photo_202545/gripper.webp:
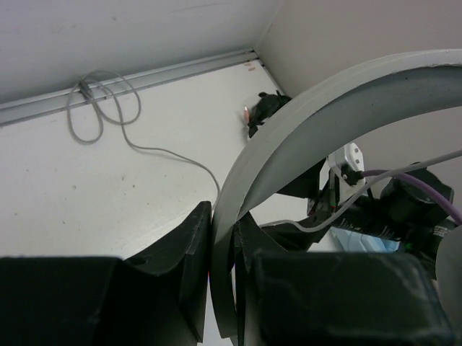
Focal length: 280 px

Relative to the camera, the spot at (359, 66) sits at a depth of 0.110 meters.
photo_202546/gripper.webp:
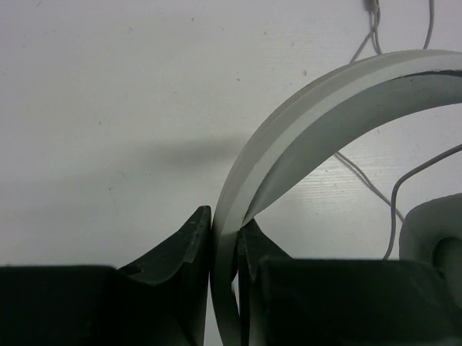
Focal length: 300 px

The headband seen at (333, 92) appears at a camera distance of 0.103 meters.
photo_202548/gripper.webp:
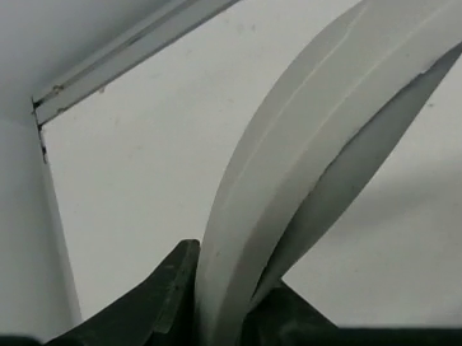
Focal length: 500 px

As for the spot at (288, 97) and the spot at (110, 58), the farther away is the spot at (110, 58).
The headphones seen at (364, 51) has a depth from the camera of 0.090 meters.
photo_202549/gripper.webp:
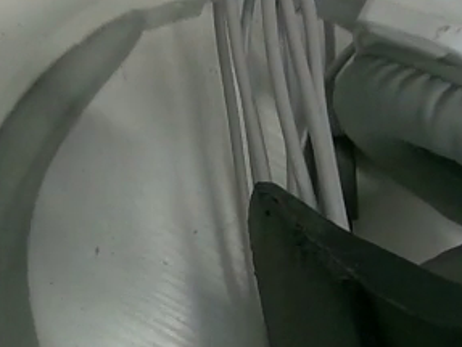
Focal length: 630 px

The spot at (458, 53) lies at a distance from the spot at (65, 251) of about 0.142 meters.
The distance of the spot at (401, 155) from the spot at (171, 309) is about 0.096 meters.
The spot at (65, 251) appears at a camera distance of 0.224 meters.
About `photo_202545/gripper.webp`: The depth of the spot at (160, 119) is 0.663 meters.
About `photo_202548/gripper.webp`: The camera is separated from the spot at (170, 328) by 0.083 meters.
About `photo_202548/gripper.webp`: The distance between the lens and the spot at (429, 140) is 0.355 meters.
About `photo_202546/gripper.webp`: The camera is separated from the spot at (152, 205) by 0.418 meters.
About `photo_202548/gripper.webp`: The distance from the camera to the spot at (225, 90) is 0.448 meters.
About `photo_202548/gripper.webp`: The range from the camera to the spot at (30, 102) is 0.622 meters.
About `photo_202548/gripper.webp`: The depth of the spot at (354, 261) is 0.367 meters.
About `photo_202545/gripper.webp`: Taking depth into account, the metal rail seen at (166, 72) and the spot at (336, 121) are 0.691 meters apart.
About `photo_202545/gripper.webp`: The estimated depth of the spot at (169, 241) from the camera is 0.092 meters.
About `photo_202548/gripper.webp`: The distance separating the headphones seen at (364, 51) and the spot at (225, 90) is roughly 0.362 meters.
